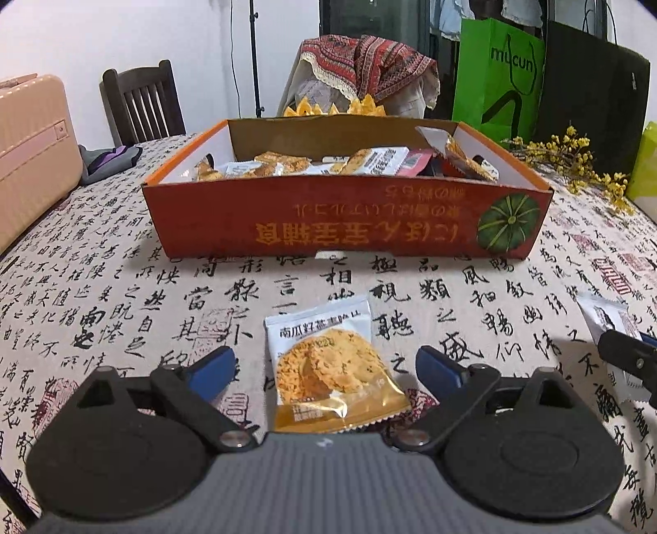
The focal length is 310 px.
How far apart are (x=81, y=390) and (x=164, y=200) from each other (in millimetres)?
168

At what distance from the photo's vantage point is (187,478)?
0.04 m

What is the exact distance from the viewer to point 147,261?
0.786 feet

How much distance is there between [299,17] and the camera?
1.30 m

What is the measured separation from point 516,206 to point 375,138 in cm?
23.7

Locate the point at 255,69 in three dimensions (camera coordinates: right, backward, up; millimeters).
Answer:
(-378, -1358, 1097)

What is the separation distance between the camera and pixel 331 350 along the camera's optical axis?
152 millimetres

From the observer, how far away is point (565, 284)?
0.687 feet

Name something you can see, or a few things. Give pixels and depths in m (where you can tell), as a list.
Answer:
- pink case (33, 152)
- orange cookie packet (329, 370): 0.140 m
- wooden chair (140, 103): 0.733 m
- orange pumpkin-print box (329, 218): 0.213 m

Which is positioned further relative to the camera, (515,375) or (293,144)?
(293,144)

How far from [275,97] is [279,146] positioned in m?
1.42

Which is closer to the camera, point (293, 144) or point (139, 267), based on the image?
point (139, 267)

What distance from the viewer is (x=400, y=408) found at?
0.12 m

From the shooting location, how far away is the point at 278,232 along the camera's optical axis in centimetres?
22.2

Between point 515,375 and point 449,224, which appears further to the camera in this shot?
point 449,224

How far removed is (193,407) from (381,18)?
2150mm

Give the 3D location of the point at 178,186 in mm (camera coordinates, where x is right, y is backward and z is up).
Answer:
(-104, -193, 62)

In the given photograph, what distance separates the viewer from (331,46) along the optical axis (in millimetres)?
948
